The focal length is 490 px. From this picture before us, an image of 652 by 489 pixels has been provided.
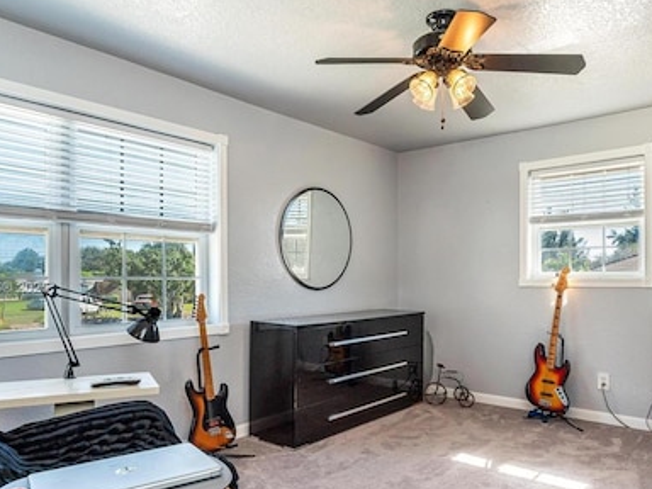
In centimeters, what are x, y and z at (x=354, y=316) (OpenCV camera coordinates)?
(24, 59, 393)

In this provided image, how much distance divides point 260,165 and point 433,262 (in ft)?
6.45

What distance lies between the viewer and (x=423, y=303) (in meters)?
4.82

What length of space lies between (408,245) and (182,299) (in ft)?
7.97

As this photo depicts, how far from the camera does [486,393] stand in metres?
4.25

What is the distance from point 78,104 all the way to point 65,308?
1129 millimetres

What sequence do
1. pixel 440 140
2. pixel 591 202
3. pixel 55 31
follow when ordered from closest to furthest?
pixel 55 31 < pixel 591 202 < pixel 440 140

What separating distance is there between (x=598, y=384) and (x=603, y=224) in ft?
4.18

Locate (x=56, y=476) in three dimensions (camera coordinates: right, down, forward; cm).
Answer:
(-61, 54, 115)

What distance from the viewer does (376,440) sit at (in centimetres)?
335

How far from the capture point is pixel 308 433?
329 cm

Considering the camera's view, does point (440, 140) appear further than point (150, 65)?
Yes

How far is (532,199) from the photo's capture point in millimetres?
4139

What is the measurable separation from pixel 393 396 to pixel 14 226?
112 inches

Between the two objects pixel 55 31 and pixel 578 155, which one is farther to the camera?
pixel 578 155

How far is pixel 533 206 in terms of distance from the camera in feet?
13.6

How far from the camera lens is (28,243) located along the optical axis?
9.26 feet

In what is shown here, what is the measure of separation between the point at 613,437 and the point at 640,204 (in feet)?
5.76

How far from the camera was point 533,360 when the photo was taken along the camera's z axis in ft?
12.9

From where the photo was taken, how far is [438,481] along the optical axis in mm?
2621

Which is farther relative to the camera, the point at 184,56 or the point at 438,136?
the point at 438,136

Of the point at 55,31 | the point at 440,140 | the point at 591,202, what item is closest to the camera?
the point at 55,31

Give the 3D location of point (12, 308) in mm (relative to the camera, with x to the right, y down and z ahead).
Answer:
(-1620, 349, 2735)
